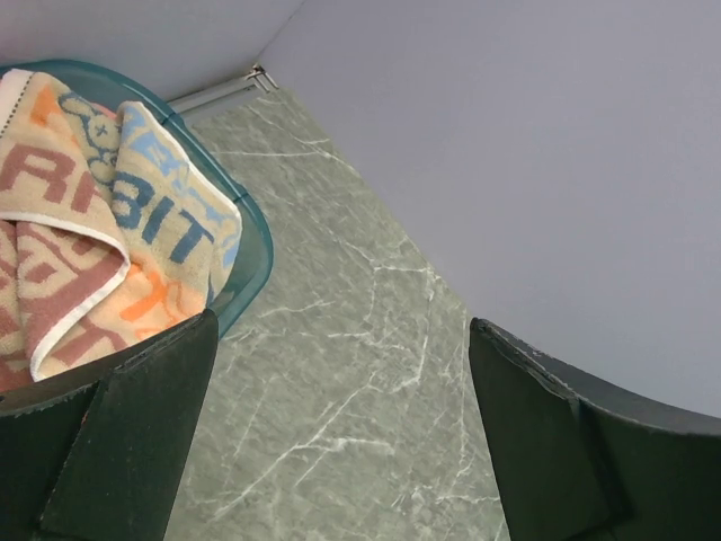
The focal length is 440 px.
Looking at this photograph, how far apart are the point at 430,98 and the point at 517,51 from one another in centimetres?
14.0

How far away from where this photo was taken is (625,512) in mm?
64

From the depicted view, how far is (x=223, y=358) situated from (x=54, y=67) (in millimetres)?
287

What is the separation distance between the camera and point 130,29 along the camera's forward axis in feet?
1.282

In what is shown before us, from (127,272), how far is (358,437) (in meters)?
0.339

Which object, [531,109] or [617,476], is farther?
[531,109]

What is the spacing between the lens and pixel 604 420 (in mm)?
68

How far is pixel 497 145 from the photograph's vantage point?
70.3 cm

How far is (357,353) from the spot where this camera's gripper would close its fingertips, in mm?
450

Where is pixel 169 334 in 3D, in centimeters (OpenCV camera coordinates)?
(-5.2, 1.7, 12.1)

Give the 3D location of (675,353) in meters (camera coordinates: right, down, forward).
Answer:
(0.572, 0.145, 0.789)

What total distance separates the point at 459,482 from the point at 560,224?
441 millimetres

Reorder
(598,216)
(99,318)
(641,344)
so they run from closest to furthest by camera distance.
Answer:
(99,318) < (598,216) < (641,344)

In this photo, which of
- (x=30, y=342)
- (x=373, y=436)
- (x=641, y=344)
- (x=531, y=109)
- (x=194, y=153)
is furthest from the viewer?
(x=641, y=344)

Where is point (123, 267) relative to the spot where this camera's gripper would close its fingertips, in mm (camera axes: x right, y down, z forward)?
(-148, -21, 137)

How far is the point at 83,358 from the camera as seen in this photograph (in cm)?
24.1

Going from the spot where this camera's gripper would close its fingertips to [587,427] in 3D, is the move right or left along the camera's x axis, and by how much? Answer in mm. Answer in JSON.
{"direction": "right", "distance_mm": 44}

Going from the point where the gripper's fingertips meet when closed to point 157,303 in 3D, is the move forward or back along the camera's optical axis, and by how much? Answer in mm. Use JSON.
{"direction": "forward", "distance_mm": 159}

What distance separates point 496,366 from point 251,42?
0.681 meters

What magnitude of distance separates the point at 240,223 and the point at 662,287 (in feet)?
2.314

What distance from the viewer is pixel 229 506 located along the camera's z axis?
1.253 feet

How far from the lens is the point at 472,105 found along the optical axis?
2.241ft

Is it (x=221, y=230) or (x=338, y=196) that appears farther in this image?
(x=338, y=196)

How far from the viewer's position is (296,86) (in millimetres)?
758

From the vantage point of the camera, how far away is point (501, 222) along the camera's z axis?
768 millimetres

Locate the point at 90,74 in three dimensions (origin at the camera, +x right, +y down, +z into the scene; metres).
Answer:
(-0.229, -0.169, 0.372)
